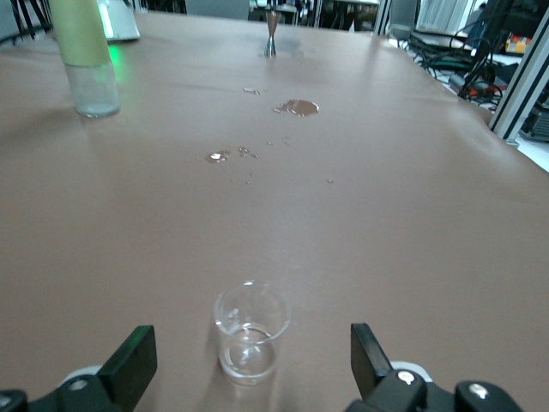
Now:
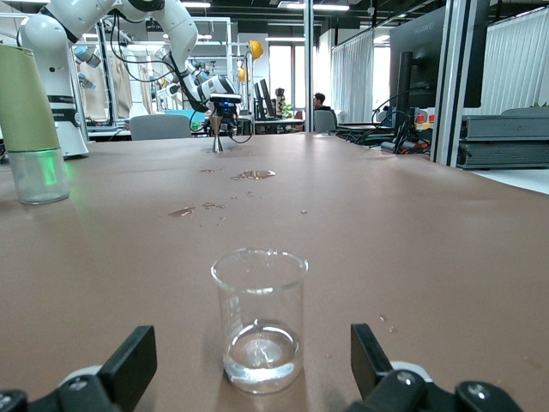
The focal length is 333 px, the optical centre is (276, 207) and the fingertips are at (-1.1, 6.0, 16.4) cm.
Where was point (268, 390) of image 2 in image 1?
[247, 383]
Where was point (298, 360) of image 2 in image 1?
[273, 364]
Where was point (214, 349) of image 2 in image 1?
[216, 334]
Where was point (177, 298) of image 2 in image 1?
[196, 272]
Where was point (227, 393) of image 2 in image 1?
[218, 377]
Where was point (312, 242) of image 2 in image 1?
[328, 224]
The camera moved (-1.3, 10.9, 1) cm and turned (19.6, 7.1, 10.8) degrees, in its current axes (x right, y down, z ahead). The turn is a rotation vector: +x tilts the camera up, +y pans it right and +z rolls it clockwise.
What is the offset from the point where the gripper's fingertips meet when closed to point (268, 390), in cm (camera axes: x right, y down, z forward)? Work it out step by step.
Same point in image 1: (247, 383)
Lens distortion: small
With the camera's turn undone = (247, 383) rotated by (-19.6, -7.1, -10.8) degrees = (247, 582)
Disparity in y = 582 - 390 = 192 px
Pixels from centre = 582 - 207 = 375 px
Depth = (focal length · move down - pixels from centre · move ahead) / disparity = (333 · 10.9 - 375 · 1) / 192 = (3629.7 - 375) / 192 = 3254.7 / 192 = 17.0 cm
Right of the camera ≈ -0.4 cm
Down from the camera ≈ 9.5 cm
From the fingertips = (right, down, depth) - fingertips = (-0.4, 9.5, 17.0) - (-1.1, 6.0, 16.4) = (0.7, 3.5, 0.6) cm
Is that point where the fingertips would close? no
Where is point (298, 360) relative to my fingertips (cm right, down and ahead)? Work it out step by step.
Same point in image 1: (273, 364)
Lens distortion: small
With the camera's turn undone = (273, 364) rotated by (-19.6, -7.1, -10.8) degrees = (275, 540)
Disparity in y = 540 - 360 = 180 px
Pixels from centre = 540 - 207 = 333 px
Depth = (focal length · move down - pixels from centre · move ahead) / disparity = (333 · 10.9 - 333 · 1) / 180 = (3629.7 - 333) / 180 = 3296.7 / 180 = 18.3 cm
Right of the camera = (x - centre x) · depth / focal length = (298 - 276) · 18.3 / 333 = 1.2 cm
Down from the camera = (y - centre y) · depth / focal length = (360 - 207) · 18.3 / 333 = 8.4 cm
From the fingertips = (right, down, depth) - fingertips = (1.2, 8.4, 18.3) - (-1.1, 6.0, 16.4) = (2.3, 2.4, 1.9) cm
Is that point where the fingertips would close? no
